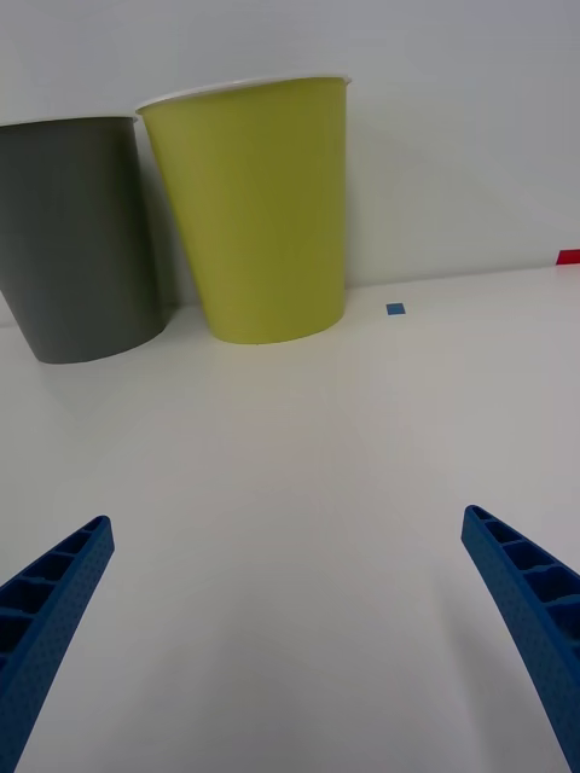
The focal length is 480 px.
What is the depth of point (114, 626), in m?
0.21
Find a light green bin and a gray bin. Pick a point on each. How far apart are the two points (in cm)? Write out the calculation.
Light green bin: pixel (260, 205), depth ~ 42.0 cm
Gray bin: pixel (77, 242), depth ~ 45.8 cm
Offset in the image plane ~ 18.1 cm
Depth offset = 45.8 - 42.0 = 3.8 cm
Total distance = sqrt(offset in the image plane**2 + depth offset**2) = sqrt(18.1**2 + 3.8**2) = 18.5 cm
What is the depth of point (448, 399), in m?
0.35
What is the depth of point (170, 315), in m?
0.62
